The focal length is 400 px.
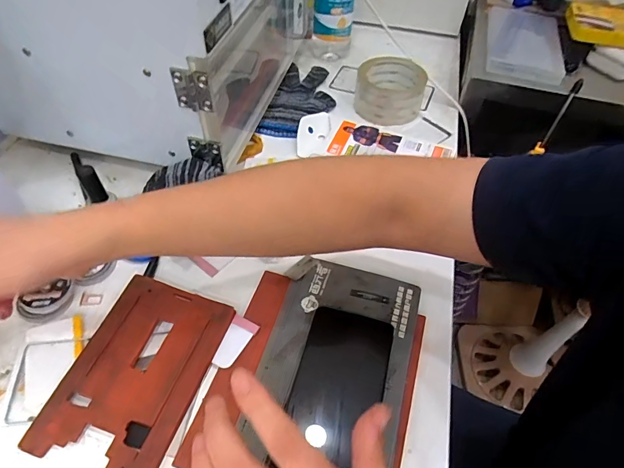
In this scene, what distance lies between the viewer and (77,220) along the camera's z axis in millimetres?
280

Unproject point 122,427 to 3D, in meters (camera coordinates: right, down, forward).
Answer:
(-0.153, 0.158, 0.316)

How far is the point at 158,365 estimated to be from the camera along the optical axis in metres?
0.35

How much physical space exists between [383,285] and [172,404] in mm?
227

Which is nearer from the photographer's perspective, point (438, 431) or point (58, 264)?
point (58, 264)

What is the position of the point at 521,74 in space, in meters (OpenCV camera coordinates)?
(0.298, -0.225, 0.588)

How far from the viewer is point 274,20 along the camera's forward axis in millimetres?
659

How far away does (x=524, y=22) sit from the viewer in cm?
70.7

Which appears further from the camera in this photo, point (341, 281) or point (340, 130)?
point (340, 130)

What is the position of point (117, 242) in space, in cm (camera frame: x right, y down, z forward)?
(-13.8, 0.6, 28.5)

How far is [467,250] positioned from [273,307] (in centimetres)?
18.9

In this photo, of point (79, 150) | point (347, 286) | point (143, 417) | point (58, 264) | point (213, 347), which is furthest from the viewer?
point (79, 150)

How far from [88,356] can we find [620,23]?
79.8 centimetres

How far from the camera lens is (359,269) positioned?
0.43 meters

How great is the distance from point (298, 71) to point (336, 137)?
0.18 metres

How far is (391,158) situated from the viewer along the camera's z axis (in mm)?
317

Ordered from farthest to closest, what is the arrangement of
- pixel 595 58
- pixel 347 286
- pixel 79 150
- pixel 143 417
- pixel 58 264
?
pixel 595 58
pixel 79 150
pixel 347 286
pixel 143 417
pixel 58 264

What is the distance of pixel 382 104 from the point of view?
0.58m

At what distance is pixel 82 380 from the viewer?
0.34 m

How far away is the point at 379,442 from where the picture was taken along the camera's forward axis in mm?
213

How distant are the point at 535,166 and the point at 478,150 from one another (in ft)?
1.38

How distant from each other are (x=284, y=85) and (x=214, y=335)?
42.5 centimetres
